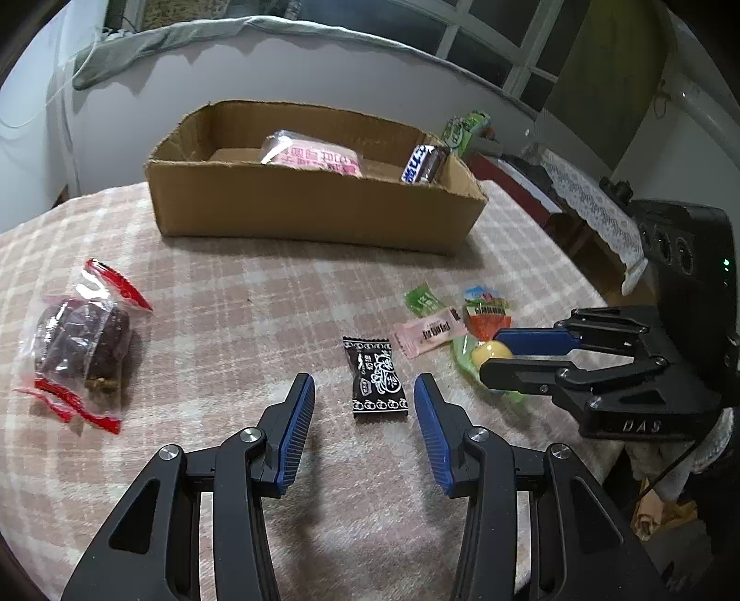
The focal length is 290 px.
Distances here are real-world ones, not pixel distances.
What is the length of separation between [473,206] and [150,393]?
0.800 feet

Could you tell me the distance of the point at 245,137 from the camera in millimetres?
259

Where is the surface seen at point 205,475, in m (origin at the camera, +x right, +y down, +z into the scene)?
(-0.046, 0.049, 0.062)

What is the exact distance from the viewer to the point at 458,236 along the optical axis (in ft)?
0.73

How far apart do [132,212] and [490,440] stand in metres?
0.29

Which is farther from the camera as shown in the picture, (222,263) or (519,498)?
(222,263)

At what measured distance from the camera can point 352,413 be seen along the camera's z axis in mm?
137

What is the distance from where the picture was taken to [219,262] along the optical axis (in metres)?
0.17

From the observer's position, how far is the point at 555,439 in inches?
5.98

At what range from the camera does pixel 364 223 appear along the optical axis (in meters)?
0.20

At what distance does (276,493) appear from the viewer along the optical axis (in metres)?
0.07

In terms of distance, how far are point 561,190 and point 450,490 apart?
1294 mm

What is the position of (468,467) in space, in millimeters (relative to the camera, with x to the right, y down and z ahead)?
(28, 44, 65)

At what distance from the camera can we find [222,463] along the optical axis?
62 mm

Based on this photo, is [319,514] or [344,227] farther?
[344,227]

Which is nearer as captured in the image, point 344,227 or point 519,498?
point 519,498

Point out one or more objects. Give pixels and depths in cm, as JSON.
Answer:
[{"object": "yellow ball", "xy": [490, 354], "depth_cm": 15.6}, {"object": "green bag", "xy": [463, 130], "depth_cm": 72.3}, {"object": "checked tablecloth", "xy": [259, 296], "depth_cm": 16.7}, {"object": "black candy packet", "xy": [376, 377], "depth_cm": 14.2}, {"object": "cardboard box", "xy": [315, 213], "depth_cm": 18.3}, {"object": "chocolate bar", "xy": [423, 164], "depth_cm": 25.4}]

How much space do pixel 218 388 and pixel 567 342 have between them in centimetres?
20.3
